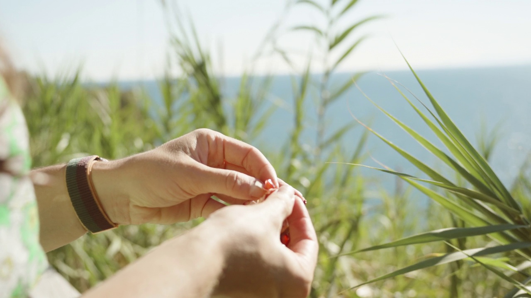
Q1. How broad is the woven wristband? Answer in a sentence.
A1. I'd estimate 2.1 cm.

